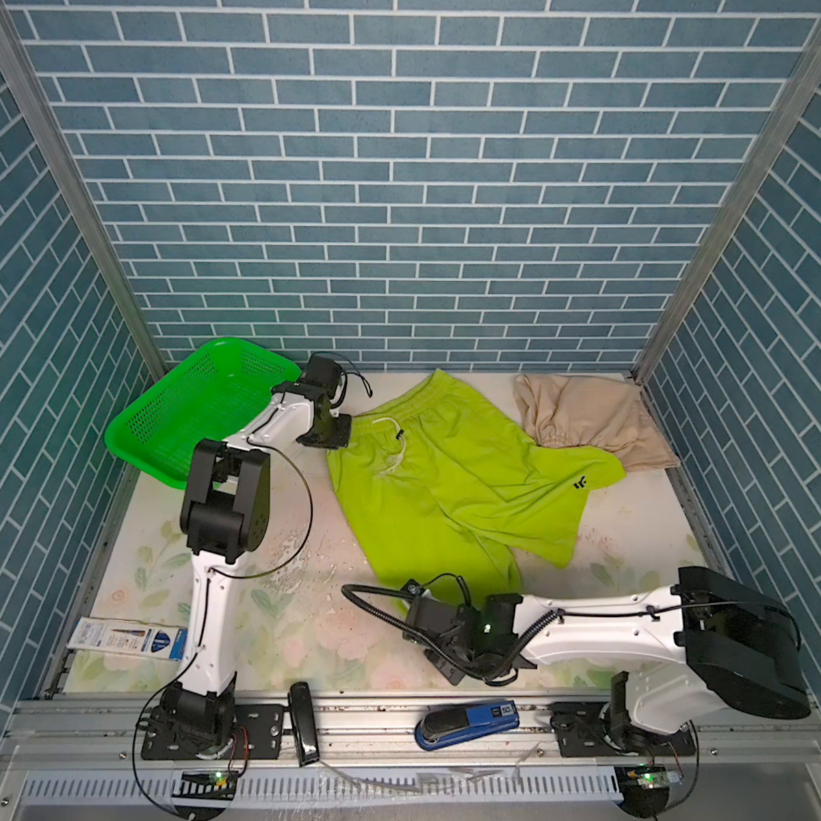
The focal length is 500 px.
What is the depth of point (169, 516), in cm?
99.6
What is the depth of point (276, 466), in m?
1.073
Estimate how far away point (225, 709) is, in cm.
66.0
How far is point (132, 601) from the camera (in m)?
0.892
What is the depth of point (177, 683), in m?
0.653
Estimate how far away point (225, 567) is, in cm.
61.7
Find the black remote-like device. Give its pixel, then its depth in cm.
(299, 700), 74.6 cm
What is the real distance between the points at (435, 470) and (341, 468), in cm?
19.2
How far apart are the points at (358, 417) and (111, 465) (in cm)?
53.6
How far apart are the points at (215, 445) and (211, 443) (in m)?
0.009
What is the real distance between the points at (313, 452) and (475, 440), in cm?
35.0
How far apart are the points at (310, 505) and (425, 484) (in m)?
0.444
